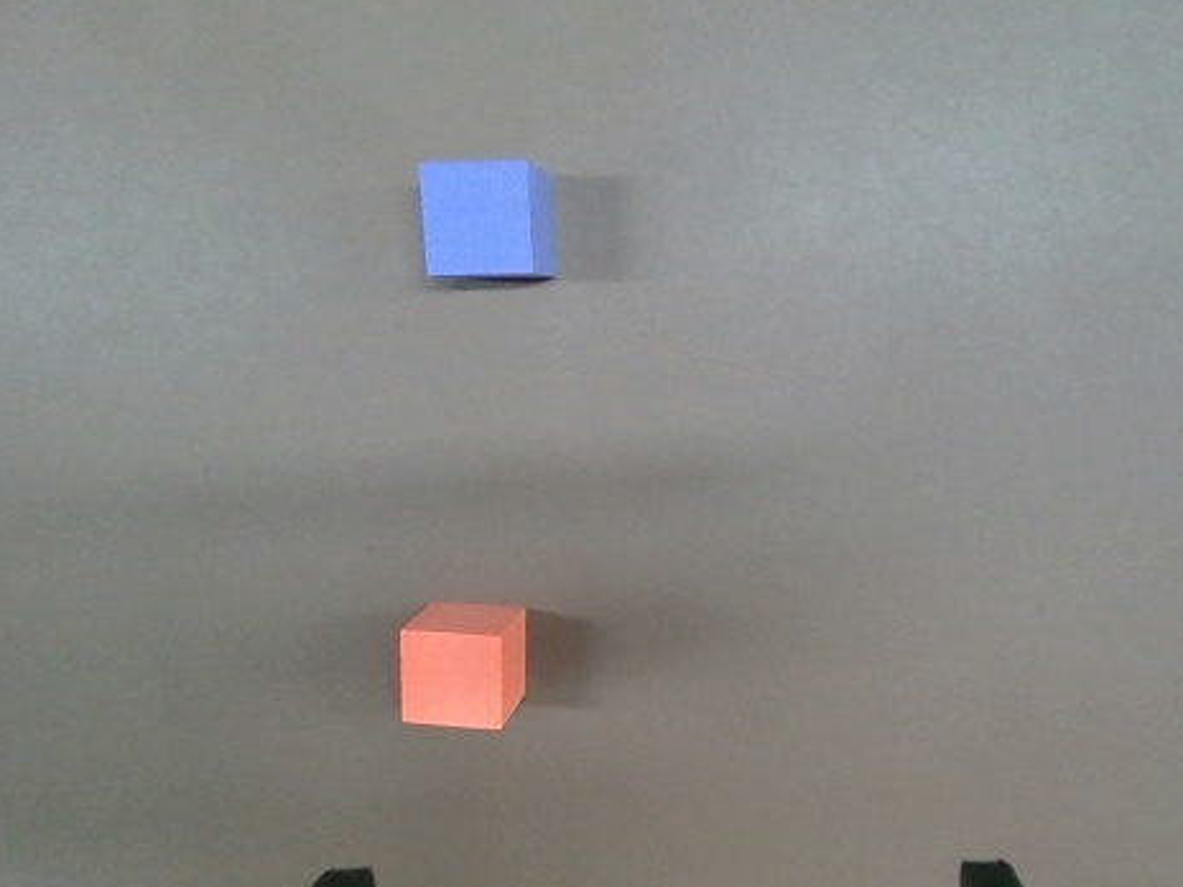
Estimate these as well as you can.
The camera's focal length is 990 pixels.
> what is distance of the orange block at (460,646) to the camera
59.4 cm
> What's the camera depth reading for the blue block at (488,210)?
53.0 cm
> will need to grip the orange block at (460,646), how wide is it
7.3 cm
